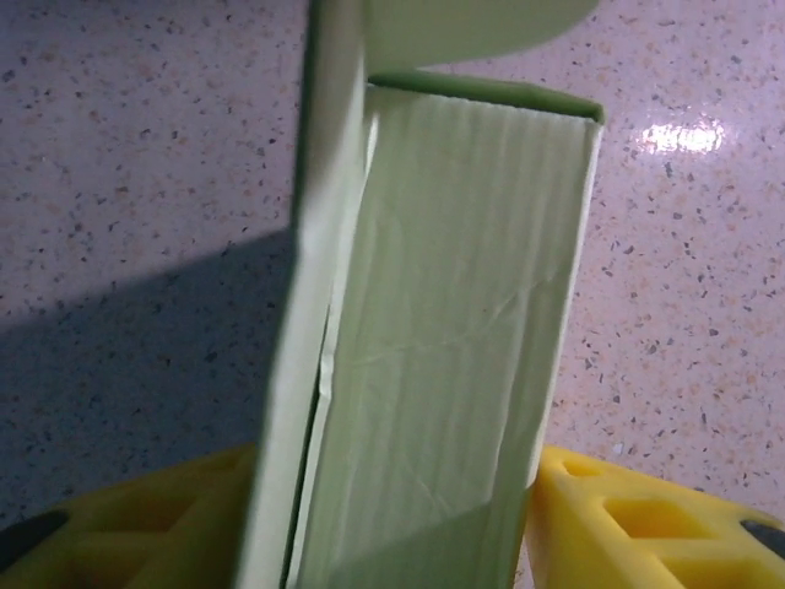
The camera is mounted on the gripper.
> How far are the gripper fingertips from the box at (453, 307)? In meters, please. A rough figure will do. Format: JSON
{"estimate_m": 0.04}
